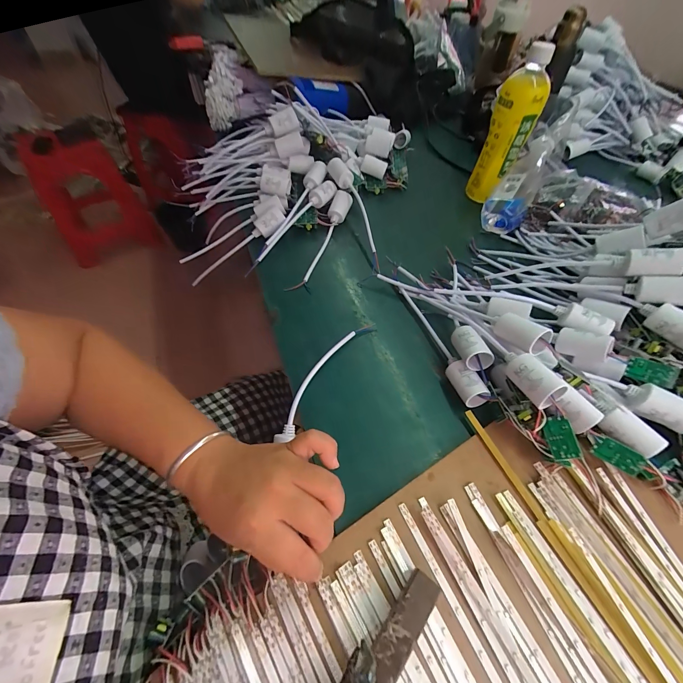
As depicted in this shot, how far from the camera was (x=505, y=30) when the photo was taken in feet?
2.366

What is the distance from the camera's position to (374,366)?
353mm

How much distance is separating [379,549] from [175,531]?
213mm

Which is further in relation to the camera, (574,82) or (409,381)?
(574,82)

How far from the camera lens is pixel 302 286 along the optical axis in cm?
43.2

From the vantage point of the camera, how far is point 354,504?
0.871 ft

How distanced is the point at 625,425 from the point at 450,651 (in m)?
0.232

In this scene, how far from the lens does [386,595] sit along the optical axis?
234 millimetres

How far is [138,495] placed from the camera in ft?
1.242

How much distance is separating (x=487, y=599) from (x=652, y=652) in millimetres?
105

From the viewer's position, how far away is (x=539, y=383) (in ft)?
0.870

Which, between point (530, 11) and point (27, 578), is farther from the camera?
point (530, 11)

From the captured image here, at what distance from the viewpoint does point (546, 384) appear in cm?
26.2

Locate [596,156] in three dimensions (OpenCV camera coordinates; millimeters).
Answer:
(545, -395, 671)

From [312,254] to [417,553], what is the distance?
1.257ft

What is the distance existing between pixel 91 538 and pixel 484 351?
333 millimetres

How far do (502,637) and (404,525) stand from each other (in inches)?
3.52

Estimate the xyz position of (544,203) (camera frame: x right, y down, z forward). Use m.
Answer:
(0.320, -0.217, 0.495)

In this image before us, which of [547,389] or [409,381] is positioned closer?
[547,389]

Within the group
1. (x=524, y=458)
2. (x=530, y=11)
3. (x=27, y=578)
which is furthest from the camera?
(x=530, y=11)

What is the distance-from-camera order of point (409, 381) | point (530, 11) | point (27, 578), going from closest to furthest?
point (27, 578) < point (409, 381) < point (530, 11)

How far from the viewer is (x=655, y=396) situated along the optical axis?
0.285 metres

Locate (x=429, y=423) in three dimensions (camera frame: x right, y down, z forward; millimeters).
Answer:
(90, 83, 319)
